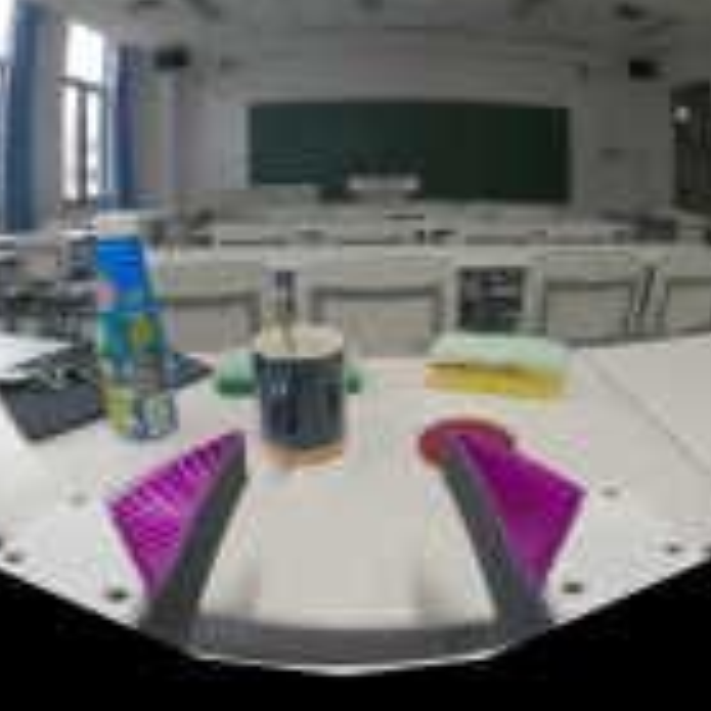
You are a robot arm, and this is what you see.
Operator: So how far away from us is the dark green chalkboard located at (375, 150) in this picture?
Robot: About 5.97 m.
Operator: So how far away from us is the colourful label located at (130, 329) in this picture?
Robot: About 0.35 m.
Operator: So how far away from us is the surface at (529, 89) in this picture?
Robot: About 5.75 m.
